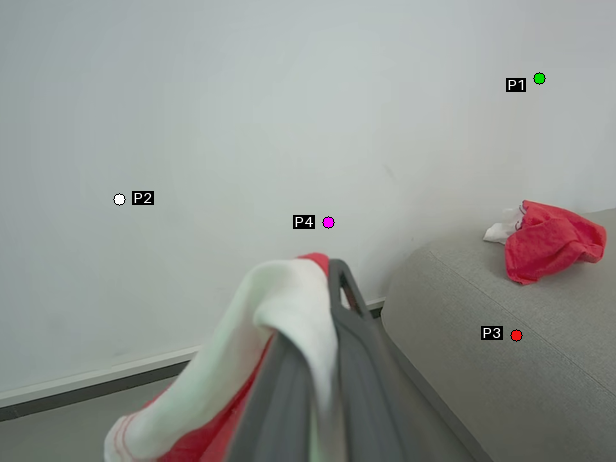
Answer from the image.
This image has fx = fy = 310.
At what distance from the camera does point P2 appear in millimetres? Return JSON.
{"result_mm": 473}
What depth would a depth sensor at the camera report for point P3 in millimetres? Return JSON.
{"result_mm": 459}
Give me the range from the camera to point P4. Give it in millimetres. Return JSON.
{"result_mm": 670}
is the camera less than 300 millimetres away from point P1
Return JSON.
{"result": false}
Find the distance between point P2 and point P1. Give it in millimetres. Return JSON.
{"result_mm": 941}
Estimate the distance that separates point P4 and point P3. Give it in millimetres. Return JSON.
{"result_mm": 390}
